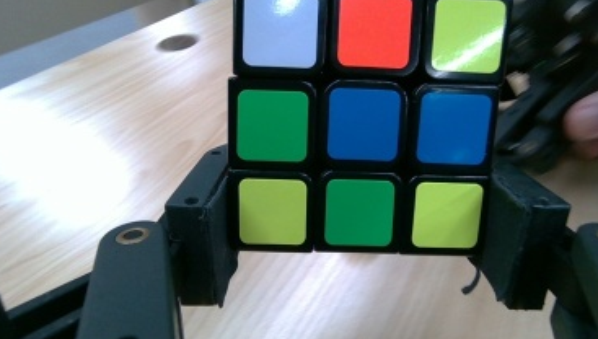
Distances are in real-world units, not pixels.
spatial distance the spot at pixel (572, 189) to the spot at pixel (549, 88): 8 centimeters
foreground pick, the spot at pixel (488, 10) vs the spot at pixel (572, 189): the spot at pixel (488, 10)
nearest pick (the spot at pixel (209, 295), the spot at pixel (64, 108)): the spot at pixel (209, 295)
